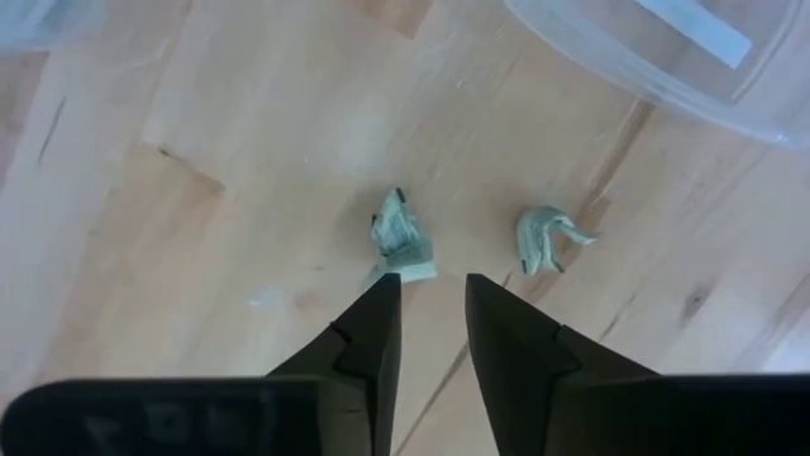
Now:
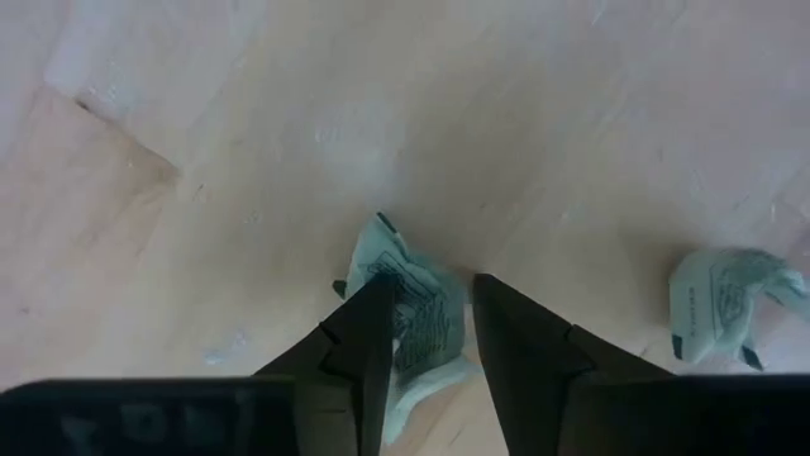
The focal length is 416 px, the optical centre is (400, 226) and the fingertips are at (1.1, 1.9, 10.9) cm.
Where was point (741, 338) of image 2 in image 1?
[548, 255]
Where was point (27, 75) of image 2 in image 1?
[129, 136]
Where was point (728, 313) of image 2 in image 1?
[540, 242]
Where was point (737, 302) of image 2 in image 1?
[541, 235]
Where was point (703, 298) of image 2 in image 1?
[529, 235]
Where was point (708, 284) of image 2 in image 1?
[530, 227]
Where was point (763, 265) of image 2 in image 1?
[550, 214]
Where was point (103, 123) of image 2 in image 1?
[174, 162]
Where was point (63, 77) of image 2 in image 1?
[151, 136]
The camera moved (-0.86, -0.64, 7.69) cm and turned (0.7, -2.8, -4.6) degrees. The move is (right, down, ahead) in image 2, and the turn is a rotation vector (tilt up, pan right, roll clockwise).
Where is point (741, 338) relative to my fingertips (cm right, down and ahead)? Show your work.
Same point in image 1: (548, 255)
Lens distortion: small
Corrected for the turn = (548, 255) rotated by (-0.7, 2.8, 4.6) degrees = (568, 274)
Parallax in x = 568 - 741 = -173 px
Pixels from centre = 568 - 400 = 168 px
Depth = (focal length · move right - pixels from centre · move ahead) / parallax = (416 · (-0.86) - 168 · 7.69) / (-173) = (-357.76 - 1291.92) / (-173) = -1649.68 / (-173) = 9.5 cm
Right of the camera = (x - centre x) · depth / focal length = (741 - 400) · 9.5 / 416 = 7.8 cm
Down from the camera = (y - centre y) · depth / focal length = (338 - 226) · 9.5 / 416 = 2.6 cm
From the fingertips = (right, down, depth) - fingertips = (7.8, 2.6, 9.5) - (1.1, 1.9, 10.9) = (6.7, 0.7, -1.4) cm
Between the fingers? no
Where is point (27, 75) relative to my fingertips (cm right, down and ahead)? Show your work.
Same point in image 1: (129, 136)
Lens distortion: small
Corrected for the turn = (129, 136) rotated by (-0.7, 2.8, 4.6) degrees = (165, 124)
Parallax in x = 165 - 27 = 138 px
Pixels from centre = 165 - 400 = -235 px
Depth = (focal length · move right - pixels from centre · move ahead) / parallax = (416 · (-0.86) - (-235) · 7.69) / 138 = (-357.76 - (-1807.15)) / 138 = 1449.39 / 138 = 10.5 cm
Right of the camera = (x - centre x) · depth / focal length = (27 - 400) · 10.5 / 416 = -9.4 cm
Down from the camera = (y - centre y) · depth / focal length = (75 - 226) · 10.5 / 416 = -3.8 cm
From the fingertips = (right, down, depth) - fingertips = (-9.4, -3.8, 10.5) - (1.1, 1.9, 10.9) = (-10.5, -5.7, -0.4) cm
Between the fingers? no
